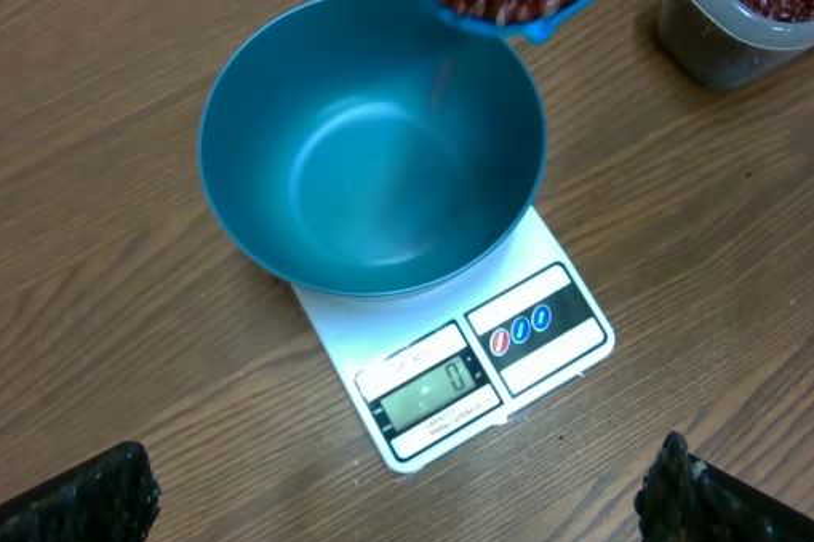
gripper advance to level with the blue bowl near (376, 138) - 0.254 metres.
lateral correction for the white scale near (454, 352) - 0.027 metres right.
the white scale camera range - 0.299 metres.
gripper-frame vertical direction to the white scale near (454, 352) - Down.
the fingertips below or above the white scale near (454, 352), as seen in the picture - Below.
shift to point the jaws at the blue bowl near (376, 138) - 0.019 metres left; 0.015 metres up.
